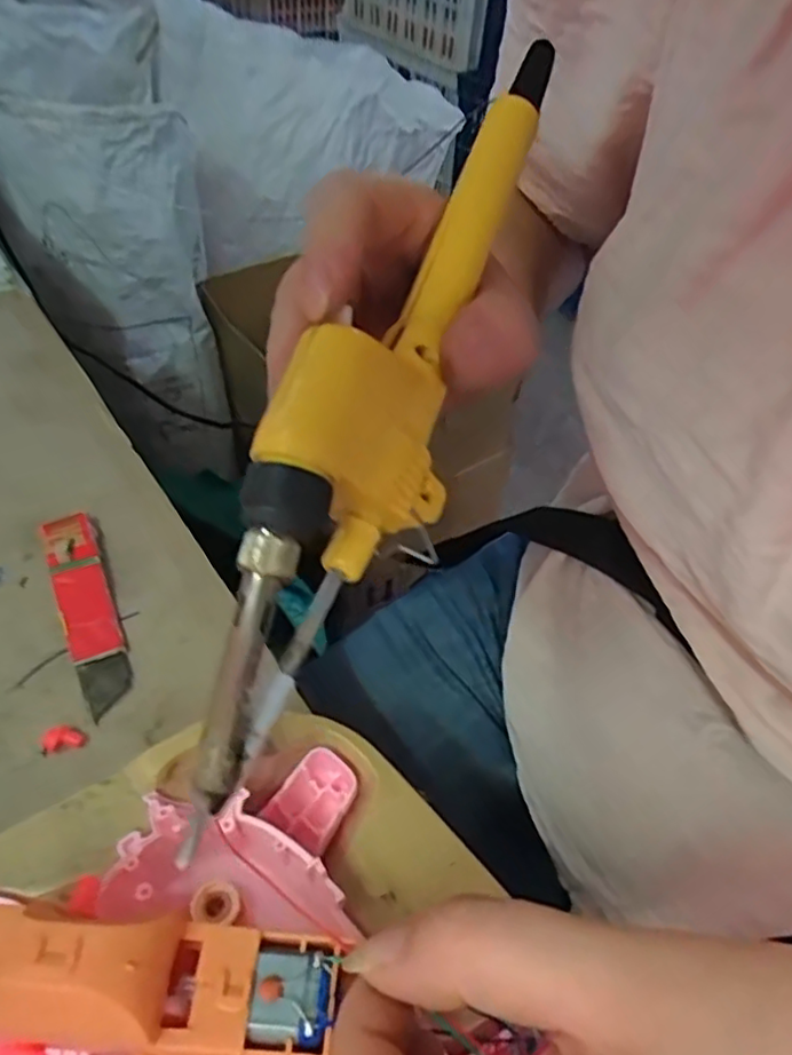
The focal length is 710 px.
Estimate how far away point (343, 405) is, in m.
0.153
